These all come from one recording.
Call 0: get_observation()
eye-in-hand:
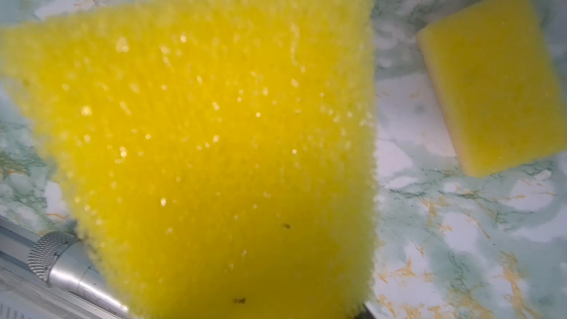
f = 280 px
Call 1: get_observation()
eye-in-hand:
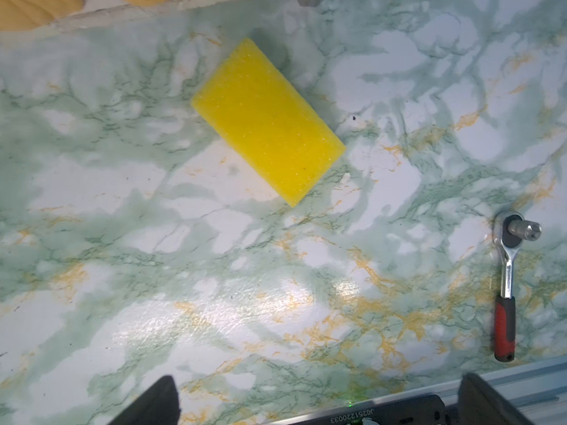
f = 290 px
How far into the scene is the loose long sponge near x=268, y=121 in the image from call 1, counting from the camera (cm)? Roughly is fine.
It's roughly 24 centimeters from the lens.
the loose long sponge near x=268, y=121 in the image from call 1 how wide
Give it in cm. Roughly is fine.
7 centimeters
